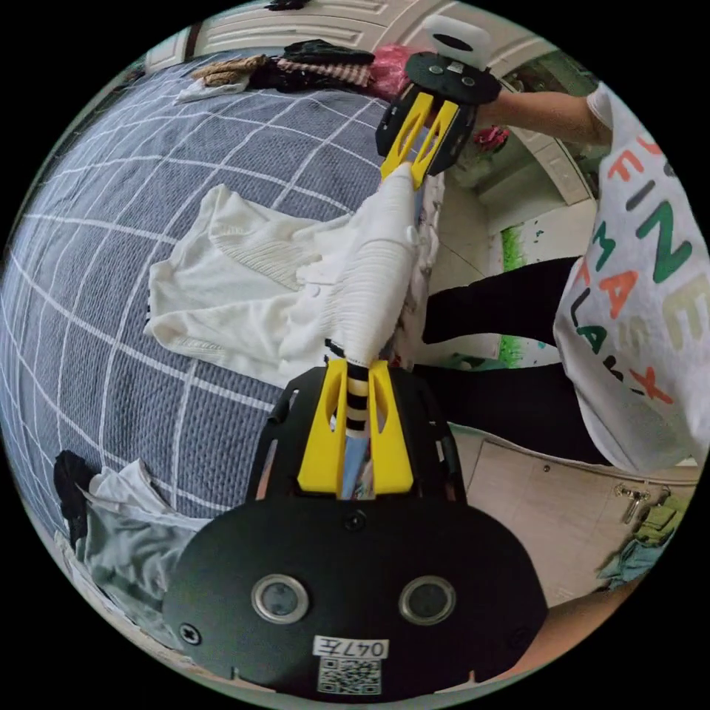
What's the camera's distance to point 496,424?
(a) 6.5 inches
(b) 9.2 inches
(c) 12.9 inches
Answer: c
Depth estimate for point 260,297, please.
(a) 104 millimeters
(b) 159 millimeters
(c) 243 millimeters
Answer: c
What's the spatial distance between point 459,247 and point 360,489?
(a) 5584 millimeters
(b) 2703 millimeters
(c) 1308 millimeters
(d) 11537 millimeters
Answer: c
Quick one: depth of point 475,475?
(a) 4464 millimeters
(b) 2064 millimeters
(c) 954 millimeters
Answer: c
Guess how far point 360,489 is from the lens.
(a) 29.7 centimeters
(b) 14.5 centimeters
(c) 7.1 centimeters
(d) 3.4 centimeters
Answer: a
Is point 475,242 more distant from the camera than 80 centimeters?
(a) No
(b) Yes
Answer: b
